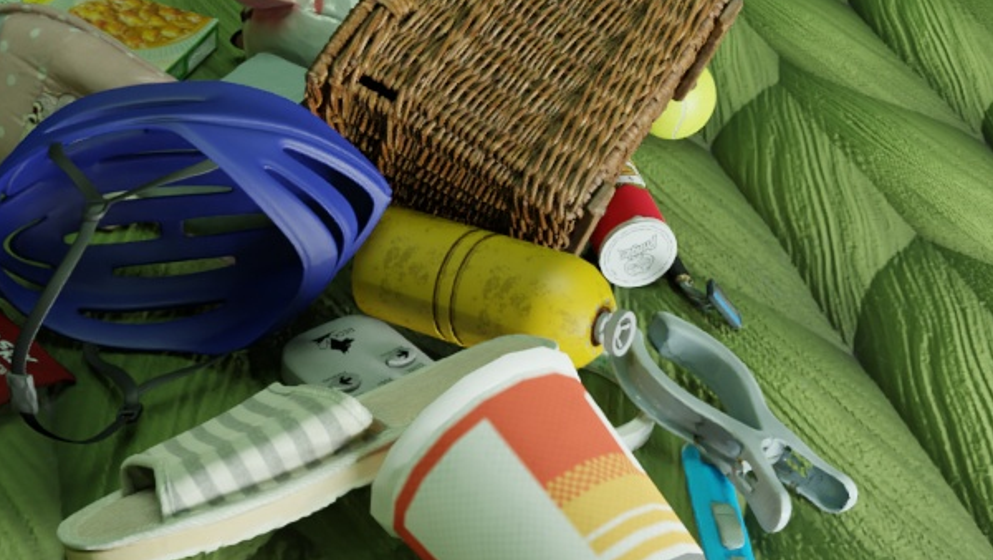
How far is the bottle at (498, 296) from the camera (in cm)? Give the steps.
Endpoints: (355, 257), (599, 323)
True span: about 14.6 cm
Apparent span = sqrt((599 - 355)^2 + (323 - 257)^2) = 253 px
Focal length: about 1520 px
Depth = focal length * true span / apparent span = 1520 * 14.6 / 253 = 87.7 cm
